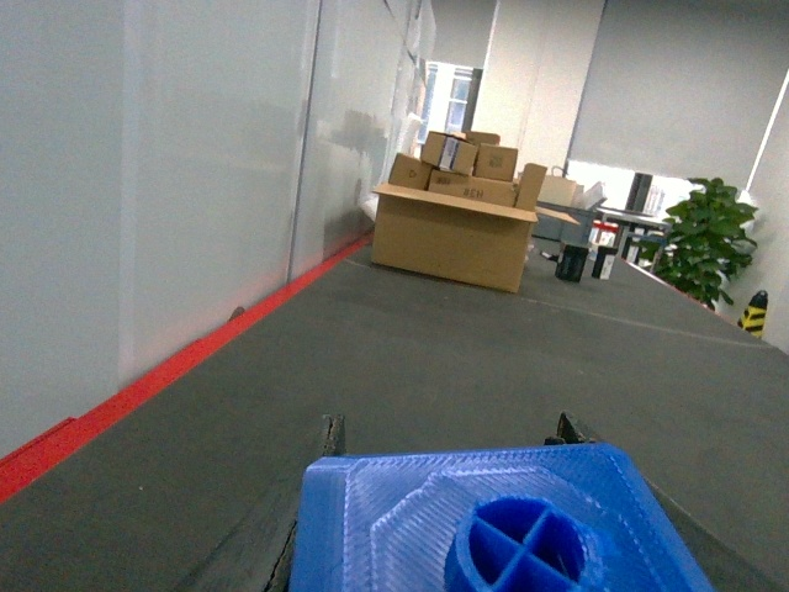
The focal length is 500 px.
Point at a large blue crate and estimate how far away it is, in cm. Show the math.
Position in the image: (557, 518)
Endpoints: (298, 518), (667, 518)
Span in pixels = 667 − 298 = 369 px
Real span ≈ 4.7 cm
Distance = focal length × real span / span in pixels = 500 × 4.7 / 369 = 6.4 cm
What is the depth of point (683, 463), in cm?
69.2
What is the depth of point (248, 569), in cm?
5.8
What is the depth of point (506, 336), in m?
1.105
